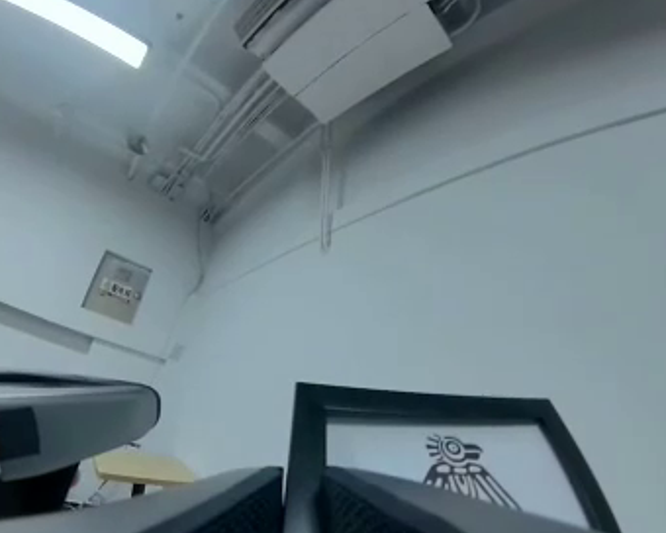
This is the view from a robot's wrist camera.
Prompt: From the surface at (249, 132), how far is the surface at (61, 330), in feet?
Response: 5.7 feet

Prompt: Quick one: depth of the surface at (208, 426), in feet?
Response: 3.9 feet

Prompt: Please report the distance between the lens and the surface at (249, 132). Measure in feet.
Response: 5.6 feet

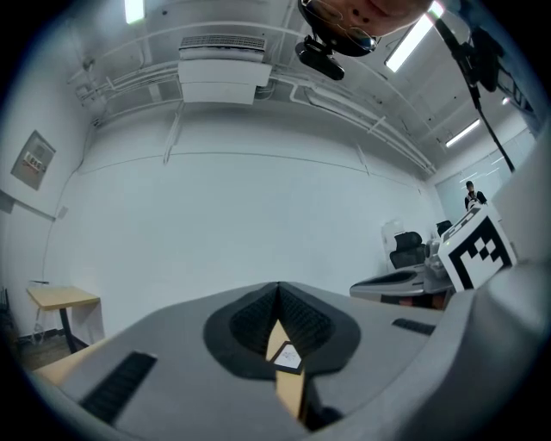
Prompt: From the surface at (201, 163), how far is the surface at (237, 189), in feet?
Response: 1.3 feet

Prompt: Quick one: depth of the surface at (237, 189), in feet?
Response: 3.0 feet

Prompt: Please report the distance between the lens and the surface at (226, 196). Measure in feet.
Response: 2.9 feet

